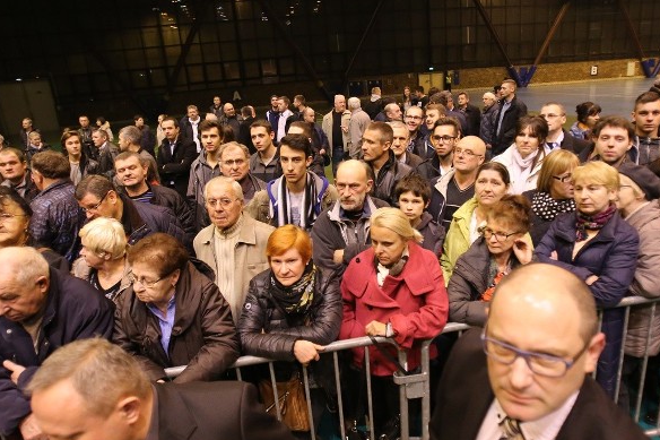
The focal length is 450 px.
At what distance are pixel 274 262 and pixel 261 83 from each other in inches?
758

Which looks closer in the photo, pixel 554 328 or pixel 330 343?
pixel 554 328

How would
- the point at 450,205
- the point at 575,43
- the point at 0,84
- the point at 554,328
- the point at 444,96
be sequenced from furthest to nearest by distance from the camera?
the point at 575,43 > the point at 0,84 > the point at 444,96 > the point at 450,205 > the point at 554,328

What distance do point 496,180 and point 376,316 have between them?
4.26 feet

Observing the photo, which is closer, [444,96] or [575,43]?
[444,96]

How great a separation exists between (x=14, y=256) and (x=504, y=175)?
9.52 feet

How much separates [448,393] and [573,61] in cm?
2579

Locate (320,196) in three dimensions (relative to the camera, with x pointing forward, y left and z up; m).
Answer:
(4.14, 0.08, 0.22)

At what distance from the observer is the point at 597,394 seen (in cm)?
128

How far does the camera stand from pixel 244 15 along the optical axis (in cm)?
1937

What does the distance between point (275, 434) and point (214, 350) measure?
0.75m

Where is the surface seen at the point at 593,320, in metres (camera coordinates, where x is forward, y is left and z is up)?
(1.19, -0.72, -0.27)

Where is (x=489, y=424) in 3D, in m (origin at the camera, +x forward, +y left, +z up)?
(1.45, -0.52, -0.66)

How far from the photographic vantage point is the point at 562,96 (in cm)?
1788

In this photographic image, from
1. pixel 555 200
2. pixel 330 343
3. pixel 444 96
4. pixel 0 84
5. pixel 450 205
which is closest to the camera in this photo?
pixel 330 343

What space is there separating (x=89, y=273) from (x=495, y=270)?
8.76 feet

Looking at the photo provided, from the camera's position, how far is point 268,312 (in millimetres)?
2625

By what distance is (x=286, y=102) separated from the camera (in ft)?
30.9

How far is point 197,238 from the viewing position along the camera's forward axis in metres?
3.34

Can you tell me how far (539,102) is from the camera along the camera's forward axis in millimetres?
16995

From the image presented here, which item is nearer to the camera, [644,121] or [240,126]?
[644,121]

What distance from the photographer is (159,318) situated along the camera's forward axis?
249 cm

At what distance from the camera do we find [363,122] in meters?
8.01
